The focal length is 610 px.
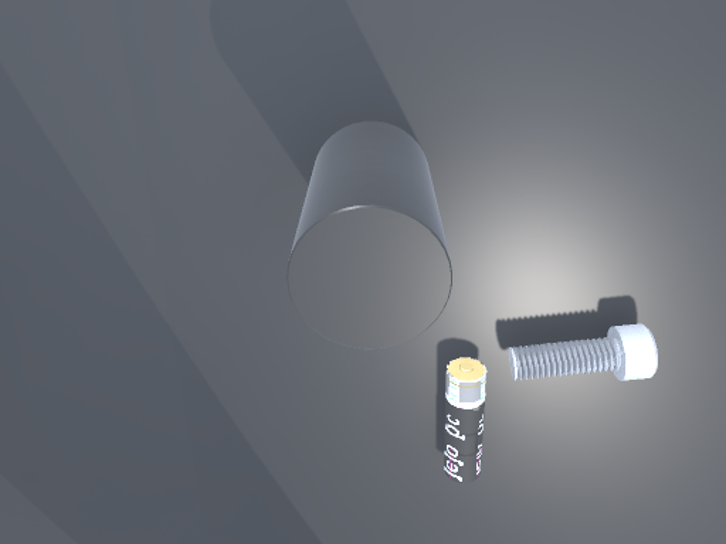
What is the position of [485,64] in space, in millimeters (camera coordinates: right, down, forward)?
(35, -59, 172)

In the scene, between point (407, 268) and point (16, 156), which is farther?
point (16, 156)

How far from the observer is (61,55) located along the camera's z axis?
173 millimetres

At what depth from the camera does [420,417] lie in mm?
237

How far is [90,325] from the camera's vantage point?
0.218 metres

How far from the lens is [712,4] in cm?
16.4

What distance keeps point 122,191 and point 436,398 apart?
0.438 ft

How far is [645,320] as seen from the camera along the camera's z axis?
21.3 centimetres

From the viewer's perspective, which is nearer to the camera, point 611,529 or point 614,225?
point 614,225

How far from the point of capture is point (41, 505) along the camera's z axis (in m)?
0.265

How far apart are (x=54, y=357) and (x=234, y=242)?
87mm

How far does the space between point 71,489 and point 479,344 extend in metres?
0.184

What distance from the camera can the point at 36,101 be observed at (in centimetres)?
18.0

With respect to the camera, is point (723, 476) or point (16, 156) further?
point (723, 476)

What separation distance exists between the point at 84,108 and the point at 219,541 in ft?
0.642

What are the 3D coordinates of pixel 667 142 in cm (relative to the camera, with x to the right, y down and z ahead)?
(9.1, -3.9, 18.2)

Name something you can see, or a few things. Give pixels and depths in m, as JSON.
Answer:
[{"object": "bolt", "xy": [590, 354], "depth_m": 0.205}, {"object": "cylinder", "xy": [370, 241], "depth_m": 0.127}, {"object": "battery", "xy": [464, 418], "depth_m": 0.218}]

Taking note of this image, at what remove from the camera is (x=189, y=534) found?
0.272 m
